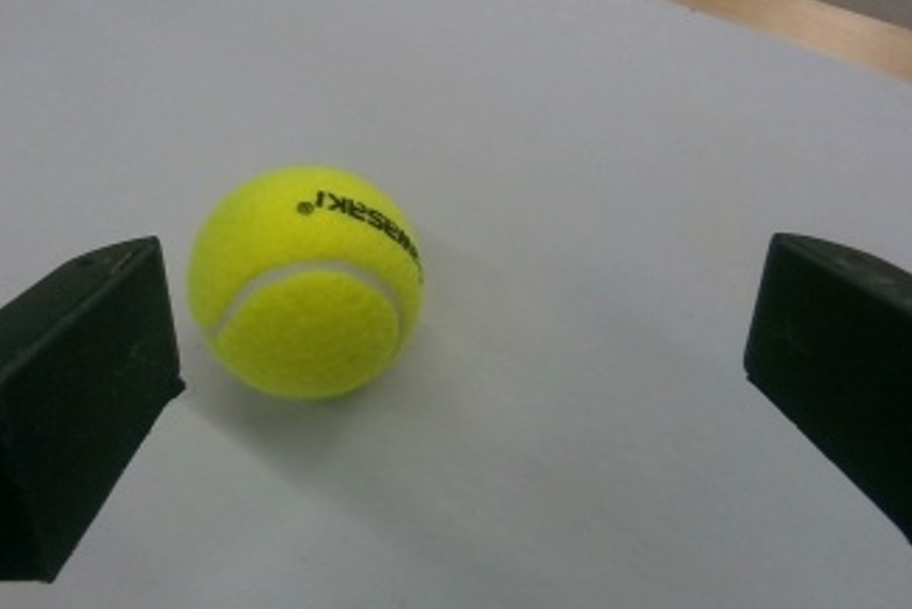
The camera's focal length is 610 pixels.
In the real world, how wide is the ball? A rough figure will do. -> 62 millimetres
please estimate depth for the ball
A rough figure will do. -> 148 millimetres
